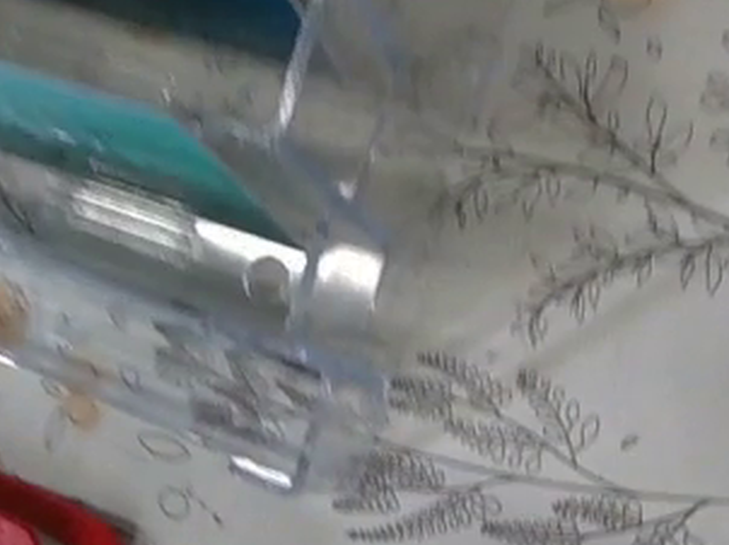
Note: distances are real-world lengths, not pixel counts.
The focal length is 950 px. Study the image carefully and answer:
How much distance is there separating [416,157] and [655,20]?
4.9 centimetres

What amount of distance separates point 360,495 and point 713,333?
69mm

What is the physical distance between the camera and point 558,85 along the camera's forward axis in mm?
167

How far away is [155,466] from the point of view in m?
0.189

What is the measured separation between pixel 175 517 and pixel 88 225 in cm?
6.2

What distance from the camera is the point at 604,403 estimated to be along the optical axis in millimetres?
162

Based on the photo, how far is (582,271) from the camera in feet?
0.538

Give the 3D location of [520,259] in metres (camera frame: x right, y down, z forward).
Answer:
(0.028, -0.002, 0.168)

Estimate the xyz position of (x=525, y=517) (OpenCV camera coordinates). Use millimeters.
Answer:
(28, 42, 166)

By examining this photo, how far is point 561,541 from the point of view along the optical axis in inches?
6.45

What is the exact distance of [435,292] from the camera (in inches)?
6.79

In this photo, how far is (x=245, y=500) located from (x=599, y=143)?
3.70 inches

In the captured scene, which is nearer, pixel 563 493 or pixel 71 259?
pixel 563 493

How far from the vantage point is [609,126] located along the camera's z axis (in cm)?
16.4

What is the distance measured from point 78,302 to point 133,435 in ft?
0.098

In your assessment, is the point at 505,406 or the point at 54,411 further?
the point at 54,411

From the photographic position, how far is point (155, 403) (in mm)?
190

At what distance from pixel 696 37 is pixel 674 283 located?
4.3 cm

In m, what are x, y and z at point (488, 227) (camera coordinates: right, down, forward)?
(0.022, -0.008, 0.170)

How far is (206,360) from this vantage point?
187mm

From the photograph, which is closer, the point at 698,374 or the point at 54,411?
the point at 698,374
